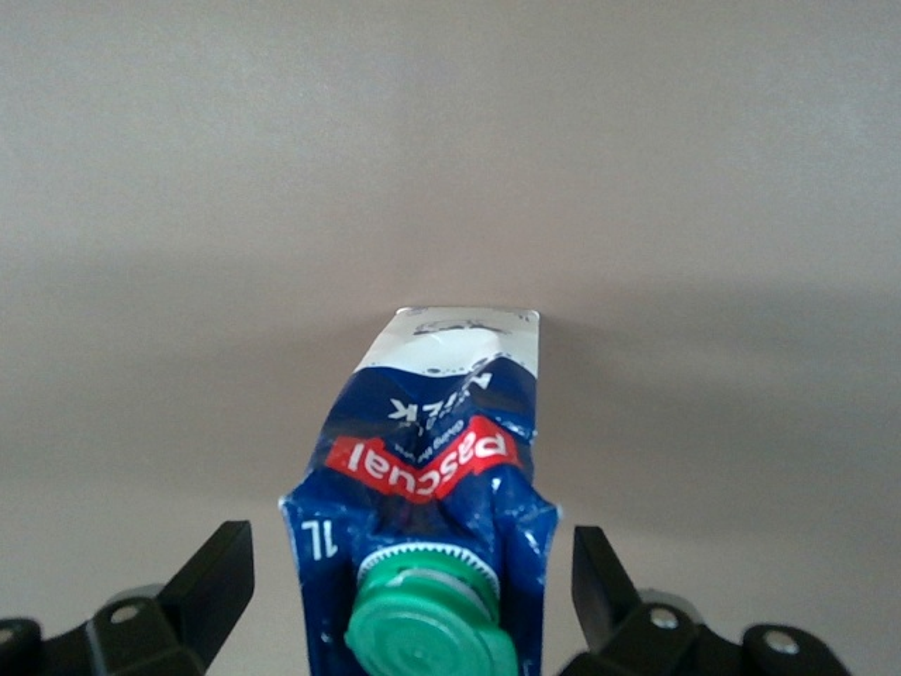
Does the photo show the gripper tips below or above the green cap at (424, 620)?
above

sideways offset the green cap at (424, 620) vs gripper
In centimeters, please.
0.5 right

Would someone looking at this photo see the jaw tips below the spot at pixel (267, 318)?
yes

